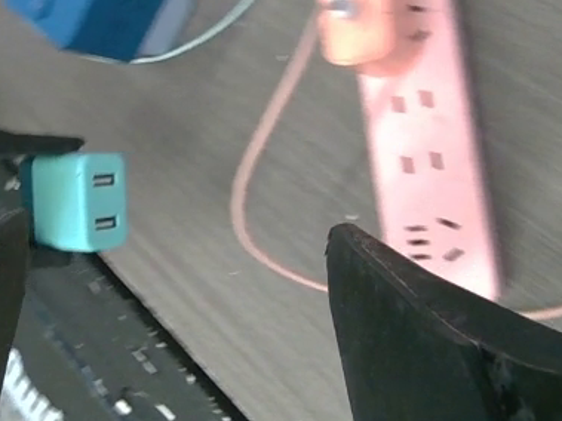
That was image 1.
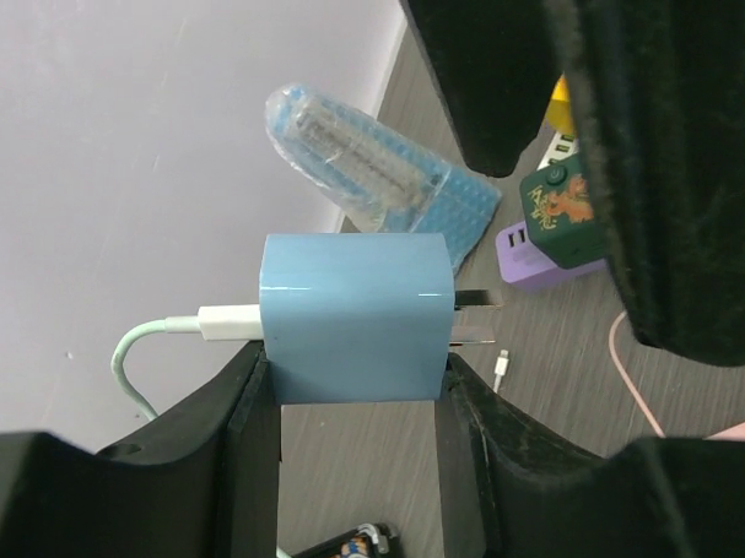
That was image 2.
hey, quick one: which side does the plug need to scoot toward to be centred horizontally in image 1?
right

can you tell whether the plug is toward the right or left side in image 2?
right

